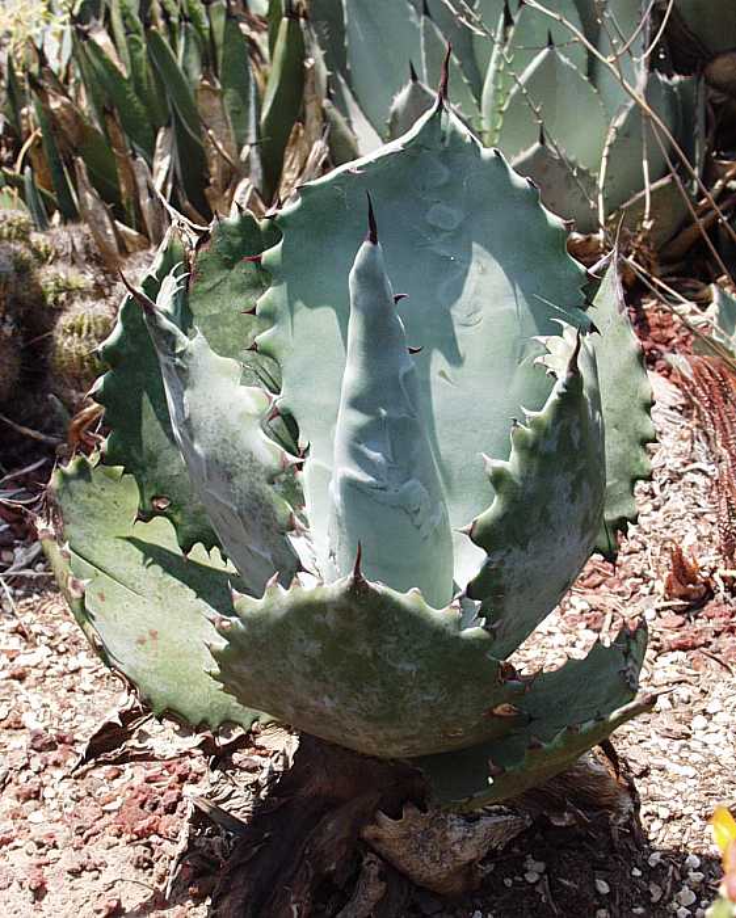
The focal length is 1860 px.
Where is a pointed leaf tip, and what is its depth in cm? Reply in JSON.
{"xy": [445, 76], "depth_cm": 103.3}
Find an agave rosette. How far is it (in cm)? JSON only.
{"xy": [368, 472], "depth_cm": 102.1}
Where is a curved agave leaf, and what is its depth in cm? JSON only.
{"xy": [438, 311], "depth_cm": 111.0}
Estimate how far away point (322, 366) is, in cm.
110.3
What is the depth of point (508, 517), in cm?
99.4
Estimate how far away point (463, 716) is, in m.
1.00
